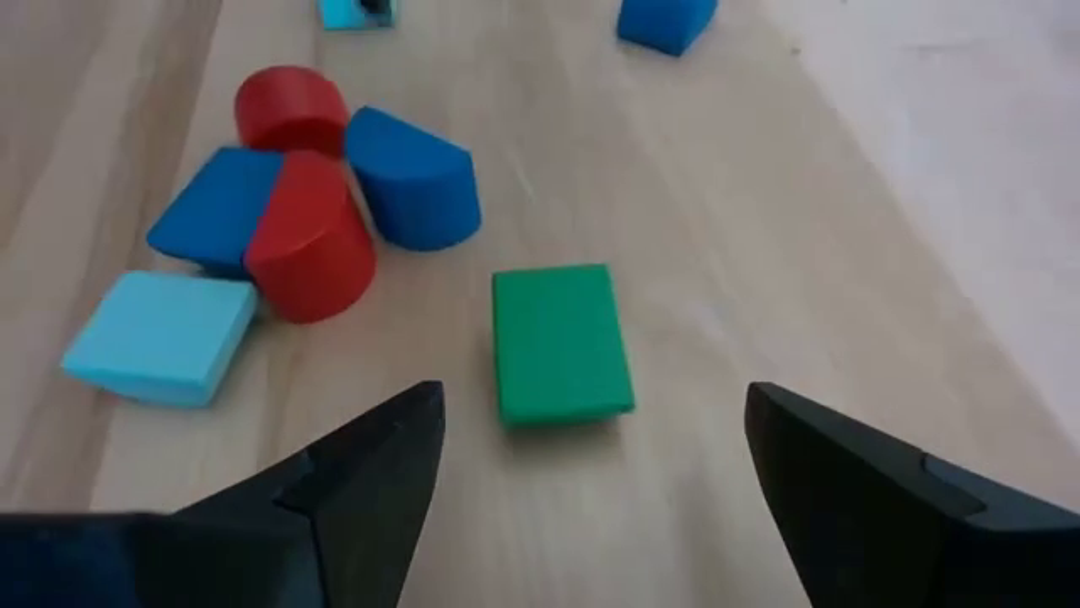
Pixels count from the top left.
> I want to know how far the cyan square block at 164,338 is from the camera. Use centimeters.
Looks like 13.1 centimeters.
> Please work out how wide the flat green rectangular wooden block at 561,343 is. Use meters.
It's about 0.029 meters across.
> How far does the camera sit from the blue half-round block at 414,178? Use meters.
Depth: 0.142 meters.
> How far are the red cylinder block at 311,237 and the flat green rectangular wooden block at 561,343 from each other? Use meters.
Roughly 0.066 meters.
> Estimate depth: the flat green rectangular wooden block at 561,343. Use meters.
I'd estimate 0.125 meters.
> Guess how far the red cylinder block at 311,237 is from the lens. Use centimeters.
It's about 13.4 centimeters away.
